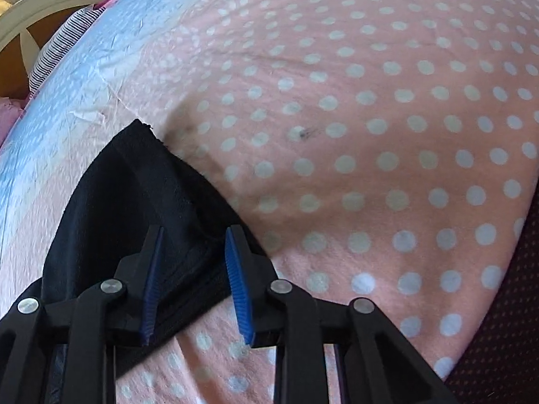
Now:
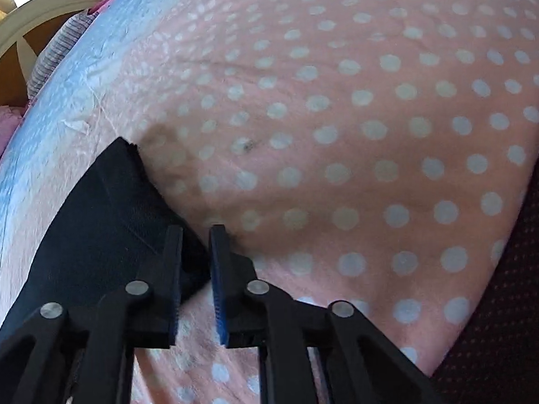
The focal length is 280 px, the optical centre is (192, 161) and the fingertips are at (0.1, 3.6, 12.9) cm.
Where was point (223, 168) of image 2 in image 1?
[281, 154]
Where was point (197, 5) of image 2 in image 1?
[226, 1]
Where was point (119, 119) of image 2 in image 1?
[147, 108]
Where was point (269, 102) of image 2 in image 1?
[320, 95]
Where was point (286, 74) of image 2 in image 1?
[336, 71]
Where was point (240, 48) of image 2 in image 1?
[284, 44]
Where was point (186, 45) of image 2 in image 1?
[221, 38]
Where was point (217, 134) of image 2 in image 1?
[270, 122]
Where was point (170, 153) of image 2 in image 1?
[218, 140]
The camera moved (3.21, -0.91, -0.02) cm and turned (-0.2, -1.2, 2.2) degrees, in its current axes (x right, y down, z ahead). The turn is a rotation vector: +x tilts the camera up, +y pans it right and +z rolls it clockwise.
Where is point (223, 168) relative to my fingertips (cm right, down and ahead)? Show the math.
Same point in image 1: (281, 154)
Lens distortion: small
Without the rotation = (281, 154) rotated by (0.2, 1.2, -2.2) degrees = (287, 149)
Parallax in x = 287 - 223 = 64 px
Pixels from centre = 287 - 192 = 95 px
Depth = (focal length * move right - pixels from centre * move ahead) / parallax = (280 * 3.21 - 95 * (-0.02)) / 64 = (898.8 - (-1.9)) / 64 = 900.7 / 64 = 14.1 cm
Right of the camera = (x - centre x) * depth / focal length = (223 - 192) * 14.1 / 280 = 1.6 cm
Down from the camera = (y - centre y) * depth / focal length = (168 - 161) * 14.1 / 280 = 0.4 cm
Offset = (right, down, depth) - fingertips = (1.6, 0.4, 14.1) - (0.1, 3.6, 12.9) = (1.5, -3.2, 1.2) cm
Between the fingers? no
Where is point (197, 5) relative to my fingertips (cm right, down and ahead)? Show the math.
Same point in image 1: (226, 1)
Lens distortion: too large to triangulate
Estimated depth ~ 28.0 cm
Right of the camera ~ 0.5 cm
Down from the camera ~ -17.6 cm
Offset = (right, down, depth) - fingertips = (0.5, -17.6, 28.0) - (0.1, 3.6, 12.9) = (0.4, -21.2, 15.1) cm
Between the fingers? no
